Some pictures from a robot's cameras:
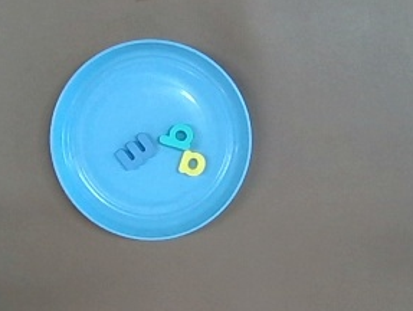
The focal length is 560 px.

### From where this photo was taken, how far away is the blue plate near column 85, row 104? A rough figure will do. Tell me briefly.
Depth: 553 millimetres.

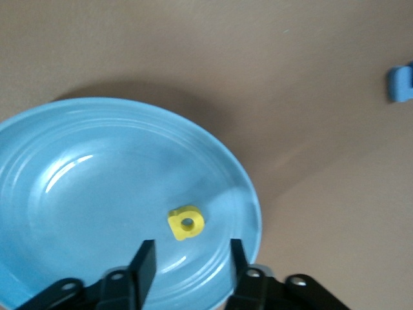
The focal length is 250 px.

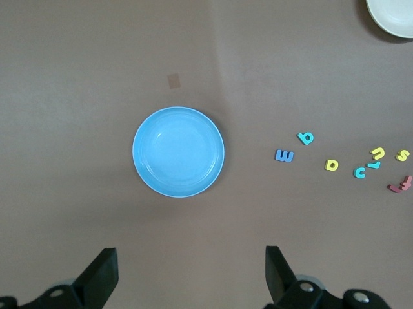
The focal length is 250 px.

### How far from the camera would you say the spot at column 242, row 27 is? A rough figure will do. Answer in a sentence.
It's 517 millimetres away.

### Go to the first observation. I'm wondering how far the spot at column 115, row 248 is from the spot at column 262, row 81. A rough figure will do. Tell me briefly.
Approximately 230 millimetres.

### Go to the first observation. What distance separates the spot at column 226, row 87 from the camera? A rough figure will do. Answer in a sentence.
The depth is 554 millimetres.

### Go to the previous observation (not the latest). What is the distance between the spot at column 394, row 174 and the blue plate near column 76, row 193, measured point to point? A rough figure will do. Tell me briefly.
245 millimetres or so.

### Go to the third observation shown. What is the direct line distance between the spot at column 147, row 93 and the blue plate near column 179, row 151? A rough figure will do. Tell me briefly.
Approximately 144 millimetres.

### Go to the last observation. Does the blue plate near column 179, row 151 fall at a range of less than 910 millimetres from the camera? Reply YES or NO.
YES

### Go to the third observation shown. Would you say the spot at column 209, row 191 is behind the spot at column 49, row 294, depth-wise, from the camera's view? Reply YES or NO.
YES

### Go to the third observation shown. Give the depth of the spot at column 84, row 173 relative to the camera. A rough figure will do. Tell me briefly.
About 574 millimetres from the camera.

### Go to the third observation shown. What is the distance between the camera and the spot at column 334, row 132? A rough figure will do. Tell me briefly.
Approximately 546 millimetres.

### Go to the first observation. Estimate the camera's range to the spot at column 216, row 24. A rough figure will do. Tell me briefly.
564 millimetres, roughly.

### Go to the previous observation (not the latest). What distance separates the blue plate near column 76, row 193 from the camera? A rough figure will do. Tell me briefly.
Close to 174 millimetres.

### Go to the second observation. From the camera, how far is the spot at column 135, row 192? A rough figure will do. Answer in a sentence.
The depth is 178 millimetres.

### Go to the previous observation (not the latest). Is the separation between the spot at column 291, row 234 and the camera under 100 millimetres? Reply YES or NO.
NO

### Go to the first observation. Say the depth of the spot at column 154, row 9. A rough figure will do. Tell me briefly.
557 millimetres or so.

